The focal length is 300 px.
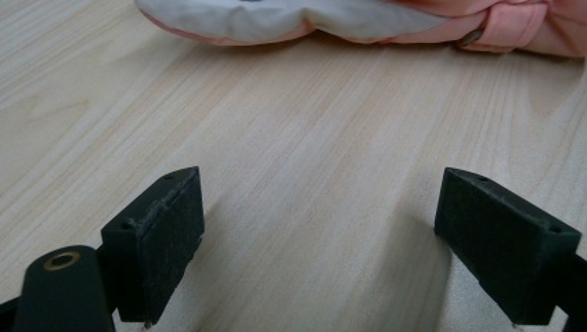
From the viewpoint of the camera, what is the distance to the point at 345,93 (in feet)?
0.441

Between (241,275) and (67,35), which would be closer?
(241,275)

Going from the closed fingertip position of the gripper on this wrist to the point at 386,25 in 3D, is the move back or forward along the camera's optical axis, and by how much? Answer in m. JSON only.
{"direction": "forward", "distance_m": 0.018}

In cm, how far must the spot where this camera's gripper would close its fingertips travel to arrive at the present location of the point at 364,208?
1.9

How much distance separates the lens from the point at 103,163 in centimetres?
11.7

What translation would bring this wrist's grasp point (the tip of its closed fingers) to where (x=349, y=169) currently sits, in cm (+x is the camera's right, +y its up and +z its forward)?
(1.2, 0.6, 0.3)

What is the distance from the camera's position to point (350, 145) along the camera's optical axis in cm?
12.2

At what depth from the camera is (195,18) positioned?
0.406ft

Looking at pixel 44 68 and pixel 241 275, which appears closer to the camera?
pixel 241 275

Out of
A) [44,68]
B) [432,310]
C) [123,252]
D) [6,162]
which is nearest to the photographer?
[123,252]

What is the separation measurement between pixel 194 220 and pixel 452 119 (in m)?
0.111

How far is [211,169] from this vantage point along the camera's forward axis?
116 millimetres

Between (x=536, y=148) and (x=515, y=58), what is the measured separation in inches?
2.07

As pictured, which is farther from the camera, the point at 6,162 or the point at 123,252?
the point at 6,162

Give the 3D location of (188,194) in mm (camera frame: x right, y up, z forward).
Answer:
(-28, -8, 81)

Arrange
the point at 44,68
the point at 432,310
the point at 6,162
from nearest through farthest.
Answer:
1. the point at 432,310
2. the point at 6,162
3. the point at 44,68

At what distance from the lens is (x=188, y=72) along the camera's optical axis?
13.9cm

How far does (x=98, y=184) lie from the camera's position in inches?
4.42

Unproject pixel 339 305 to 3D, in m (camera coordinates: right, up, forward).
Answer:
(0.014, -0.044, 0.094)

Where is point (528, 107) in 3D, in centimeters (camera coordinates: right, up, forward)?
(10.4, 2.6, 13.2)

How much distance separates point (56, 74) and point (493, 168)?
195 mm

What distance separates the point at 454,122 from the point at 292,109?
2.73 inches

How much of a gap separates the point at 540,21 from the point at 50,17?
236 mm

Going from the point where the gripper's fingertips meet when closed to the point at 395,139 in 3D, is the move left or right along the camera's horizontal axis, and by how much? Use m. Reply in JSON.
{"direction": "right", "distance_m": 0.032}

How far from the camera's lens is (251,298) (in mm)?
95

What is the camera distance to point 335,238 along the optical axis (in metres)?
0.104

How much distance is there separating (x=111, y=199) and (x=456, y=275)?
0.404 feet
